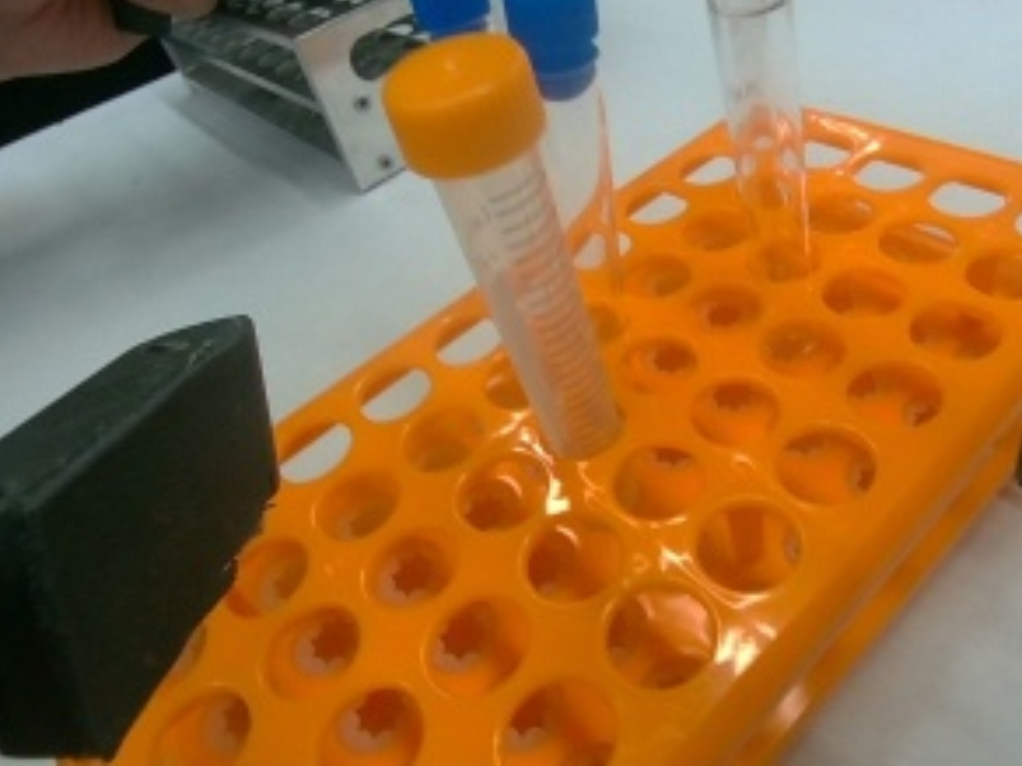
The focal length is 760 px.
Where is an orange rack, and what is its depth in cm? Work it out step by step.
Location: (901, 295)
Edges: (415, 329), (838, 679)
Size in the image = sqrt((838 - 415)**2 + (679 - 329)**2) = 549 px
Physical size ~ 12.6 cm
Distance from the camera = focal length * physical size / size in the image = 760 * 12.6 / 549 = 17.4 cm
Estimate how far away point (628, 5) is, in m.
0.461
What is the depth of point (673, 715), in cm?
11.7
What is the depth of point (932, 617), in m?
0.170
